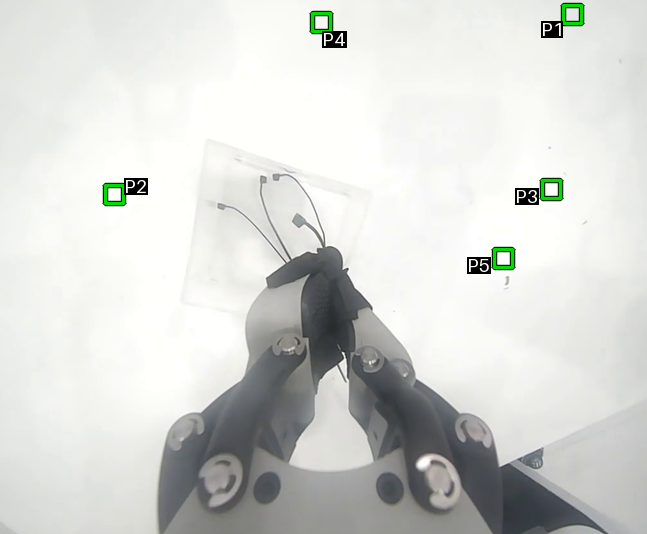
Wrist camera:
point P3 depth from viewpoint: 22cm
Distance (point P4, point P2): 17cm
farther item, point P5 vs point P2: point P5
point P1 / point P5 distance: 17cm
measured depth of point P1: 20cm
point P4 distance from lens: 18cm
